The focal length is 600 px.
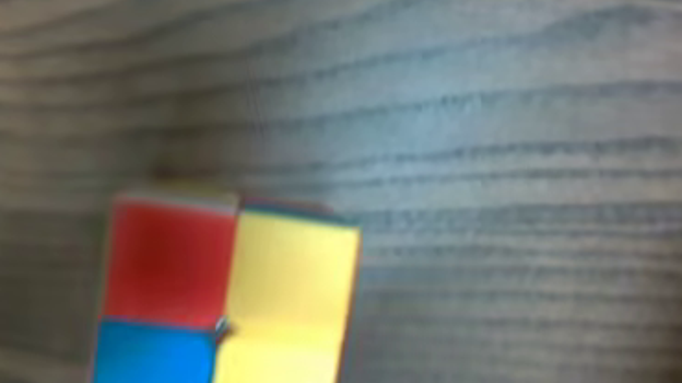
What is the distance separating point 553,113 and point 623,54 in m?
0.03

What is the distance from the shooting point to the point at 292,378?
4.82 inches

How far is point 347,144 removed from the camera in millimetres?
174

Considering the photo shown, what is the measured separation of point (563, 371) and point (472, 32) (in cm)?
10.2

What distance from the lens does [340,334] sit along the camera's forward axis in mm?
124

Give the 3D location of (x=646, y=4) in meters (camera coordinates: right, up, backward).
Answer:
(0.083, 0.051, -0.183)

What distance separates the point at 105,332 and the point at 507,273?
0.12 m

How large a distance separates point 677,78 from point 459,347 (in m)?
0.10

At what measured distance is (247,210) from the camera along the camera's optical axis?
12.1 cm

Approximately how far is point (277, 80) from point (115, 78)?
1.80 inches

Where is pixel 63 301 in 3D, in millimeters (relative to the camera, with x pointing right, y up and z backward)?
(-81, -32, -164)

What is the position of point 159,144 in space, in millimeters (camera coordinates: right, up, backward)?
(-52, 13, -166)

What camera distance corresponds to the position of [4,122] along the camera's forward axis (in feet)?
0.52

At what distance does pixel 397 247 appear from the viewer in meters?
0.18

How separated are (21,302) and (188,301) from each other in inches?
3.04

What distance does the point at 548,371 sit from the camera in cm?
18.4

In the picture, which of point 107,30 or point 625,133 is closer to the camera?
point 107,30

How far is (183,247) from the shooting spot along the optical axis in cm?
11.8

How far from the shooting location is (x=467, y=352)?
0.592 feet
